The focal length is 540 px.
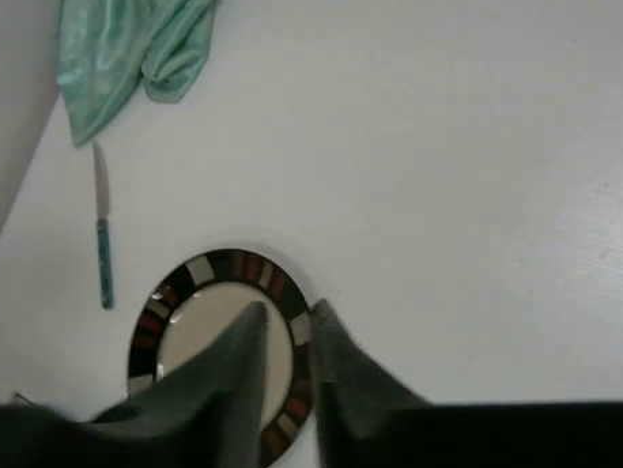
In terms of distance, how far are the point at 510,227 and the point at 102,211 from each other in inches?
18.91

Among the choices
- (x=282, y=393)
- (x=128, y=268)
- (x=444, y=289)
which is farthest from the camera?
(x=128, y=268)

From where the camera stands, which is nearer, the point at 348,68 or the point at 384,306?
the point at 384,306

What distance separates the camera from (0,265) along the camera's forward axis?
28.84 inches

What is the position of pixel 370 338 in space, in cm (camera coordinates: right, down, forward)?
(5.3, 9.3, 48.0)

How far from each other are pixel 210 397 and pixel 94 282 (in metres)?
0.62

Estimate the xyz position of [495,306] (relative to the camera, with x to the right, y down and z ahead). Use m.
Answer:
(0.150, 0.059, 0.438)

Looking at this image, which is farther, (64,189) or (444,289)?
(64,189)

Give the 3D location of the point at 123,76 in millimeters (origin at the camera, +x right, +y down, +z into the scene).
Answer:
(-242, -202, 689)

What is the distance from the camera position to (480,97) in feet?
1.59

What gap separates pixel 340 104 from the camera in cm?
55.0

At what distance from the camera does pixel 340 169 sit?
0.53 meters

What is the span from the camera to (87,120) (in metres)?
0.70

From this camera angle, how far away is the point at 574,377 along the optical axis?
400mm

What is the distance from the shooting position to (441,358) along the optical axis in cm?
44.9

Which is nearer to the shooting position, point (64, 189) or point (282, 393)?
point (282, 393)

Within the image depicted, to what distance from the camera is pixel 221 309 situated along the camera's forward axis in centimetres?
54.6

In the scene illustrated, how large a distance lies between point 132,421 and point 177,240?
551 mm

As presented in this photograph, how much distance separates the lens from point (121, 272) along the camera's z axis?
0.63 metres

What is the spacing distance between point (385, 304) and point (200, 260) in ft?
0.66

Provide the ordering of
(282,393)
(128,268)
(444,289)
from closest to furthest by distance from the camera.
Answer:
1. (444,289)
2. (282,393)
3. (128,268)

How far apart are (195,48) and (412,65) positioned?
27.3 cm

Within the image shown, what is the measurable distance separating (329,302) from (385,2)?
0.32 meters
